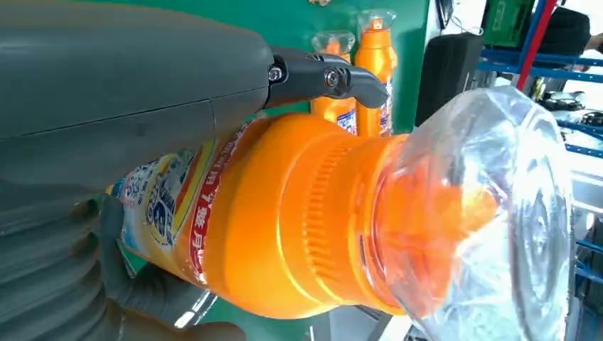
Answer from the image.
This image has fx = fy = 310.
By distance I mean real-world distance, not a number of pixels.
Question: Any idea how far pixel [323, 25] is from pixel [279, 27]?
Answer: Around 0.108 meters.

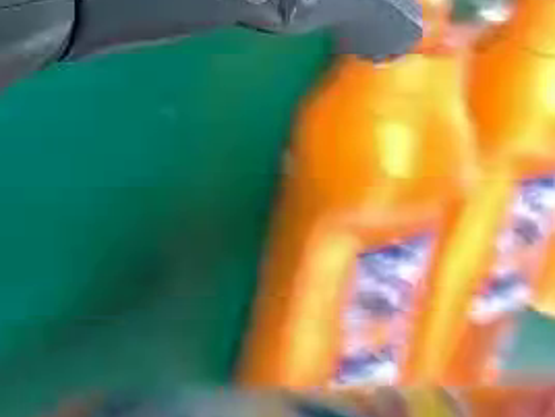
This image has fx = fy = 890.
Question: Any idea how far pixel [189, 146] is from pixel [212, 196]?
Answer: Around 0.039 meters.

